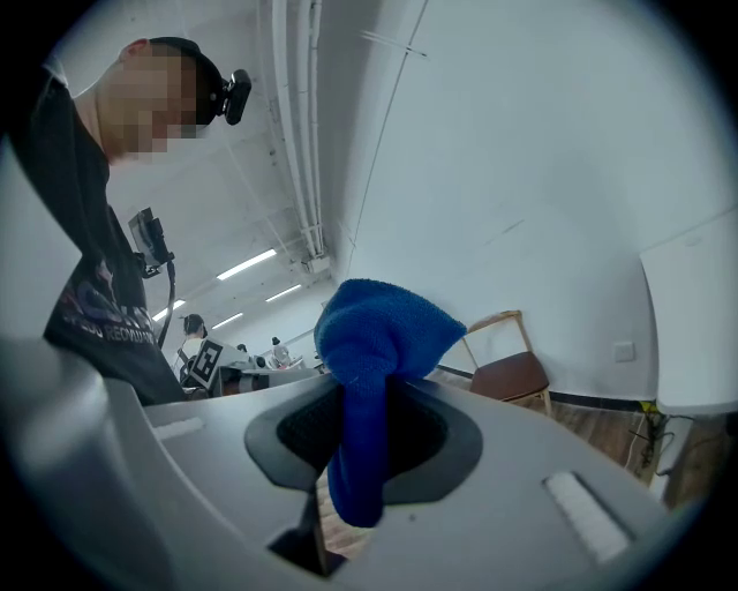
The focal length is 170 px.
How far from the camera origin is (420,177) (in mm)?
1017

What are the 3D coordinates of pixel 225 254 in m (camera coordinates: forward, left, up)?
(3.325, 3.329, 0.829)

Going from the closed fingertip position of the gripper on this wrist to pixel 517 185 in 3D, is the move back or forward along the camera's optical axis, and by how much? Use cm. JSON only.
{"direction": "forward", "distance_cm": 42.8}

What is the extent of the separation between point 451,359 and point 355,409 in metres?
1.920

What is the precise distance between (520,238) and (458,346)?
44.52 inches

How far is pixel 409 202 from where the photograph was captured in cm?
123.8

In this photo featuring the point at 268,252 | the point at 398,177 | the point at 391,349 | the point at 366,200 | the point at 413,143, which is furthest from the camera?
the point at 268,252

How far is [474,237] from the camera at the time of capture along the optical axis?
2.874 ft

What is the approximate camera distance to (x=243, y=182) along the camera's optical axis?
228.5 cm

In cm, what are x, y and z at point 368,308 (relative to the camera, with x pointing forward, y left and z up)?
(9.1, 0.0, -1.0)

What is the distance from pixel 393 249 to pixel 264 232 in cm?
326.1

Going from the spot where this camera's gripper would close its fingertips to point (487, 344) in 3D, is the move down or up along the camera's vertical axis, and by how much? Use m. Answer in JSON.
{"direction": "down", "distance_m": 0.346}

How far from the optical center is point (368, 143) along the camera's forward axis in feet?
4.272

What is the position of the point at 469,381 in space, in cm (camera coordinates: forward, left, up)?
(143.1, -97.0, -87.9)

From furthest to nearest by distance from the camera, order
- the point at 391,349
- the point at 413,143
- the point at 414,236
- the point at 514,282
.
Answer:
1. the point at 414,236
2. the point at 413,143
3. the point at 514,282
4. the point at 391,349

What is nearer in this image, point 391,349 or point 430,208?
point 391,349

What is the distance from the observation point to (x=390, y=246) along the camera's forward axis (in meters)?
1.840

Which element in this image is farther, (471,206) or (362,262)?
(362,262)

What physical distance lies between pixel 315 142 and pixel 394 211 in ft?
3.715

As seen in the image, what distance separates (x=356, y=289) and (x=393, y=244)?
174.1 centimetres

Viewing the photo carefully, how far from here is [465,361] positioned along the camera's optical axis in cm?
144.8

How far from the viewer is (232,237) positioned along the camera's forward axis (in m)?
3.077

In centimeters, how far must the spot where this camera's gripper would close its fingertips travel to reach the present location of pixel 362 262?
283.7

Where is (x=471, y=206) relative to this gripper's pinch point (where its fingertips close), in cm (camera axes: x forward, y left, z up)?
(69.4, -55.1, 50.3)

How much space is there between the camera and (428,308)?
0.314 feet

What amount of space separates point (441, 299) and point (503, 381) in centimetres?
83.3

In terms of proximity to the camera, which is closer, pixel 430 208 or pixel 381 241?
pixel 430 208
